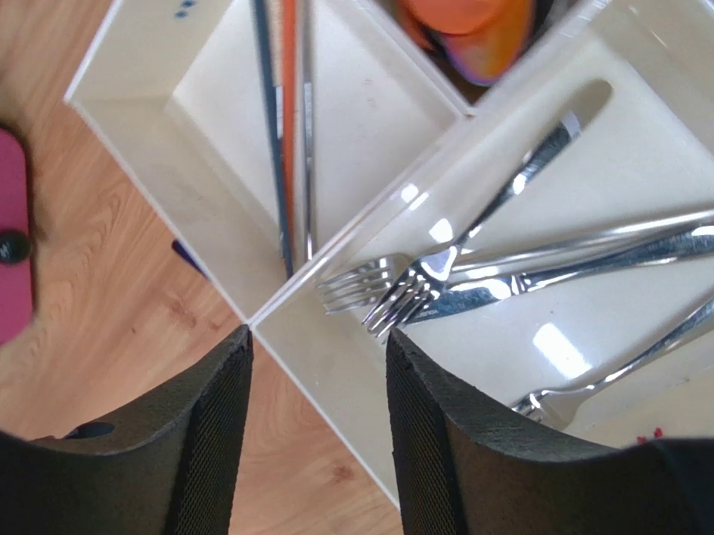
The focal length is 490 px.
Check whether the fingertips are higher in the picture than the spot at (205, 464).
yes
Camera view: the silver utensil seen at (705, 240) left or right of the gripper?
right
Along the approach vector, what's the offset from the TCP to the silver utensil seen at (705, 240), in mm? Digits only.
77
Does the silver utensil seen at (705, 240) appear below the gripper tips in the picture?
no
